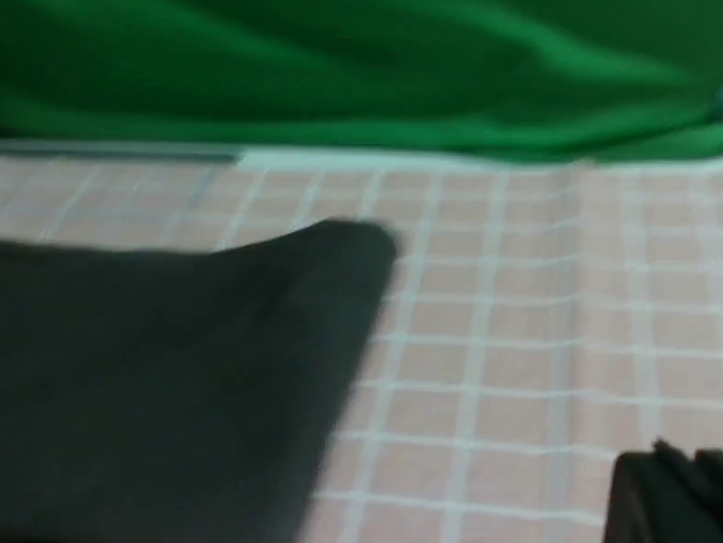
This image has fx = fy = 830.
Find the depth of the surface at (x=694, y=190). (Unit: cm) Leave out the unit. 59.7
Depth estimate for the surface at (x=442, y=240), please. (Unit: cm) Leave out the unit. 58.0
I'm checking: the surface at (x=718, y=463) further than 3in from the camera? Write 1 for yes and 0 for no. 1
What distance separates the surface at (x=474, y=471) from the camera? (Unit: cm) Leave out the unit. 41.7
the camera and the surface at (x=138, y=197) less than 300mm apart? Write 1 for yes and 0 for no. 0
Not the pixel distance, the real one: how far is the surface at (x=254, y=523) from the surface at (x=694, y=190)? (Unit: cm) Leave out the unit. 40.1
